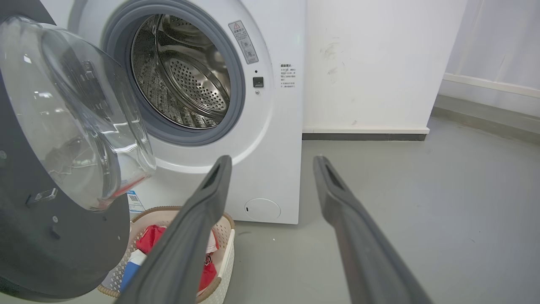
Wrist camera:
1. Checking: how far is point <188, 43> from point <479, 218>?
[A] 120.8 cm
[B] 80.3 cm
A
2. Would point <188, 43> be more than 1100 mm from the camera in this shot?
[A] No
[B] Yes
A
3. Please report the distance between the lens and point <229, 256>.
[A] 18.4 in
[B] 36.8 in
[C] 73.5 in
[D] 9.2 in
A
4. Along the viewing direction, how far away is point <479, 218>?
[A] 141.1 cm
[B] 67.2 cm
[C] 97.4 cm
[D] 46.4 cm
B
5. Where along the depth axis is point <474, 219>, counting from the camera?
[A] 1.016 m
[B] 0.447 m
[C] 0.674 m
C
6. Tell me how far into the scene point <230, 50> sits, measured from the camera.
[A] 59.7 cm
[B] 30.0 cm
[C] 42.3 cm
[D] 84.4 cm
C
